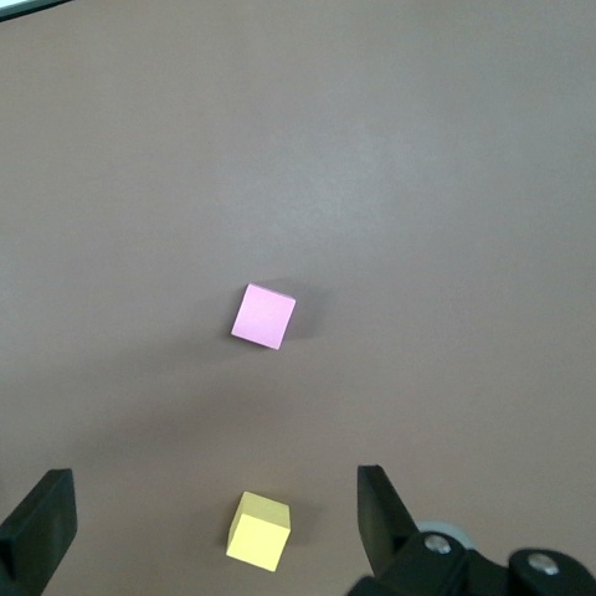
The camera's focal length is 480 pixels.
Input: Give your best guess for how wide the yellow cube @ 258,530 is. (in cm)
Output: 6.9 centimeters wide.
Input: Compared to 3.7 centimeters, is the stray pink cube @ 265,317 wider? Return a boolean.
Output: true
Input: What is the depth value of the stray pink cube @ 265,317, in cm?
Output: Its depth is about 56.3 centimeters.
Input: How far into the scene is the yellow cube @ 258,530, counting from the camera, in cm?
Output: Depth: 58.4 centimeters.
